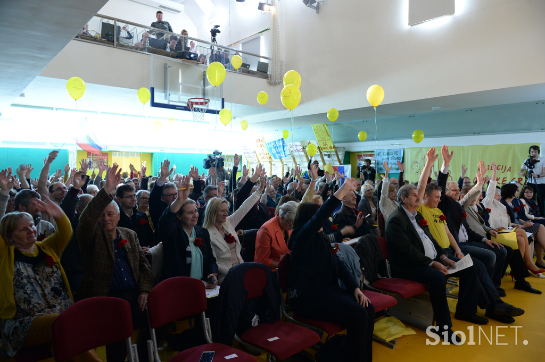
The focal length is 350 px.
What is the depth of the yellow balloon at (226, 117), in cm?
796.1
